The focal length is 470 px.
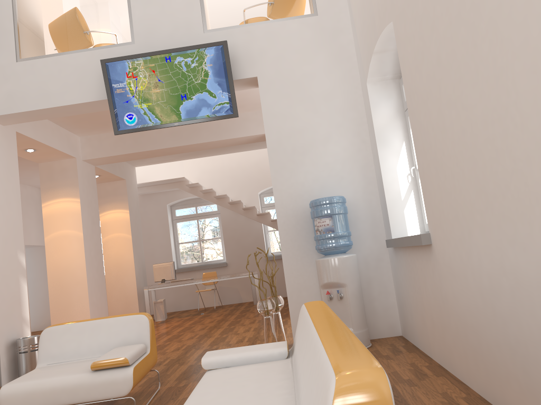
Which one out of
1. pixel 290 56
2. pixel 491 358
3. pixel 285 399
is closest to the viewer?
pixel 285 399

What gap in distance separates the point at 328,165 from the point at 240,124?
2.99 m

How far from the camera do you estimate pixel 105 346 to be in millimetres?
3821

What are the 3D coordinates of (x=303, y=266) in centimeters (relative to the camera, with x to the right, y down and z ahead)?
(35, 68, 497)

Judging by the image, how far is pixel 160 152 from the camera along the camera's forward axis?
26.2 ft

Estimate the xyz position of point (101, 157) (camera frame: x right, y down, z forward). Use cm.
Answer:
(-282, -74, 779)

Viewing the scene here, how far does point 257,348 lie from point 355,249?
7.56 feet

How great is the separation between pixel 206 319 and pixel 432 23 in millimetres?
7184

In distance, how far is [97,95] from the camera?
5.31 m

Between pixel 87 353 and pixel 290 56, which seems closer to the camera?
pixel 87 353

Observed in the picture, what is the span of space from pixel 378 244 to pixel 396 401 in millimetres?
2252

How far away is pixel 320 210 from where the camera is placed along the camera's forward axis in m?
4.61

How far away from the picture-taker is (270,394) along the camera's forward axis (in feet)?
6.89

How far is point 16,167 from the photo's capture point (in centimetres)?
585

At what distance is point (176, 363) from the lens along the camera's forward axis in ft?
16.3

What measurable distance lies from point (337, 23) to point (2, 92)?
3.89 meters

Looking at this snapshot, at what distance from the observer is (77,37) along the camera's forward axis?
542 centimetres

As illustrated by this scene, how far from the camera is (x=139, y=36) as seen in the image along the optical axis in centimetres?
536

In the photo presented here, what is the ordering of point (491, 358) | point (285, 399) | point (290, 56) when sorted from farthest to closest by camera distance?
1. point (290, 56)
2. point (491, 358)
3. point (285, 399)

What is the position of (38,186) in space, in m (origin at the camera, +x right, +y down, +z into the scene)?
(-5.56, -0.37, 11.21)

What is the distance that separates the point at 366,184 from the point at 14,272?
4187 mm

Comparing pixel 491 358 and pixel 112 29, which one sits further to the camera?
pixel 112 29

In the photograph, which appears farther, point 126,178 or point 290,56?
point 126,178
